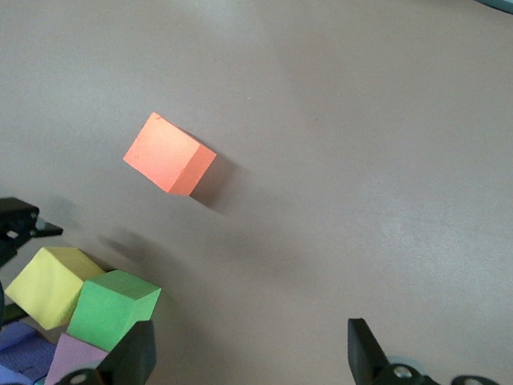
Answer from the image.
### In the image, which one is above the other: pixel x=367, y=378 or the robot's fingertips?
the robot's fingertips

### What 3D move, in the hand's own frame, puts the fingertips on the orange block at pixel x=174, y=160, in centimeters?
left by 8.6 cm / up by 8.4 cm / forward by 17.3 cm

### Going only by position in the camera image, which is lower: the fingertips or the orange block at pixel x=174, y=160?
the fingertips

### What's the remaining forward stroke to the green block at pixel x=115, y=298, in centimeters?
16.2 cm

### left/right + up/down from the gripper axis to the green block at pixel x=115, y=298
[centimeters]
left by 14.7 cm / down by 5.4 cm

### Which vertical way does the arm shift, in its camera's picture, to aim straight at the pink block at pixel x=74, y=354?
down

